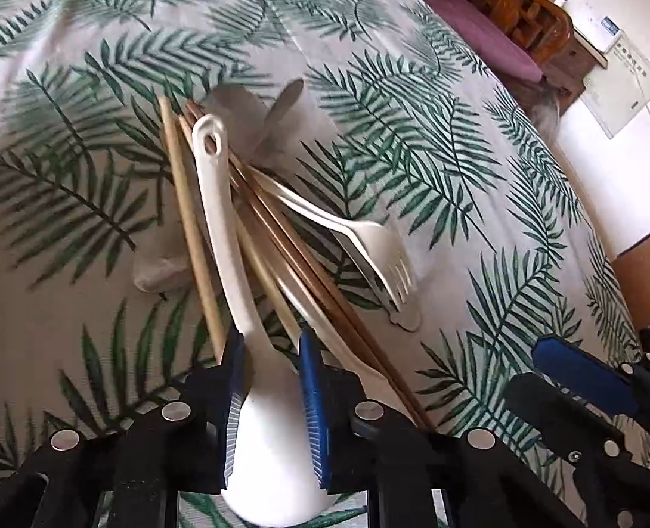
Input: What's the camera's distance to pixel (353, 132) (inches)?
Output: 9.1 in
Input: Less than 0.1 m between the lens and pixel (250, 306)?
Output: no
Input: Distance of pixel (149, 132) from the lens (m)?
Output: 0.172 m
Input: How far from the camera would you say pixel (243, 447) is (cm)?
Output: 10.9 cm
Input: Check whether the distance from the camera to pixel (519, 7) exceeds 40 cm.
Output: yes
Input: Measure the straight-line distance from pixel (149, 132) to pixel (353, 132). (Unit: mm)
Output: 128 mm
